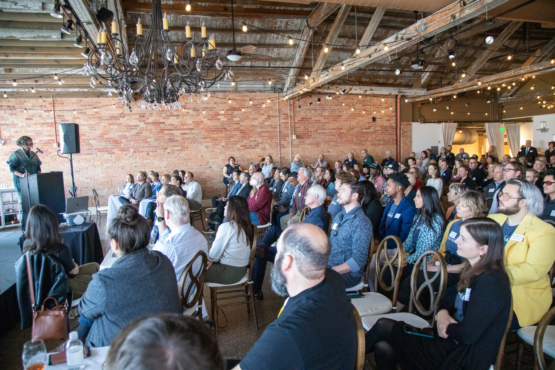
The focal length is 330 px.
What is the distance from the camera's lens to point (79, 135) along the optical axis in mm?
9375

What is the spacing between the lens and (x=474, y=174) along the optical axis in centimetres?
732

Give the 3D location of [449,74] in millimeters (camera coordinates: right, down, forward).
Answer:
(5886, -3765, 11234)

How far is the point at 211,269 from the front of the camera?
2.75 m

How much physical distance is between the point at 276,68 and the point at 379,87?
4172 millimetres

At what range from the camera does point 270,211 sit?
515cm

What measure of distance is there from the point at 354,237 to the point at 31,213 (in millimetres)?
2491

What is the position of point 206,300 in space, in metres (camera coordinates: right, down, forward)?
(-0.75, 1.22, 3.47)

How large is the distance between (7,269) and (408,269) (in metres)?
4.29

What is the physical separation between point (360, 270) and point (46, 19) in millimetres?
4755

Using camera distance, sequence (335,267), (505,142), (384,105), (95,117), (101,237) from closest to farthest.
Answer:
(335,267) → (101,237) → (95,117) → (384,105) → (505,142)

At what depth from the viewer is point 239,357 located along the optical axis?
2.44 m

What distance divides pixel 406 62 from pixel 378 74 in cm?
102

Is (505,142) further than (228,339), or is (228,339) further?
(505,142)

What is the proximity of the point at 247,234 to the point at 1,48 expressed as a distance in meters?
5.46

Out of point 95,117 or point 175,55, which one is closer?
point 175,55

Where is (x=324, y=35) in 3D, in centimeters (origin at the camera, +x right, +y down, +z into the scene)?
(118, -378, 831)

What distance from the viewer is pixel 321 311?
122cm

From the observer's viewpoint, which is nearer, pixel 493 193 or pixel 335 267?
pixel 335 267

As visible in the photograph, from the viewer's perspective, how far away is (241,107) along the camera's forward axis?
10.4 metres

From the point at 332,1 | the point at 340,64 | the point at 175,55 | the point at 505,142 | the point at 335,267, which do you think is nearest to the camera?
the point at 335,267

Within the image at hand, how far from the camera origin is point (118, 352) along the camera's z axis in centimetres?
64

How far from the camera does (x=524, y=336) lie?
1916 millimetres
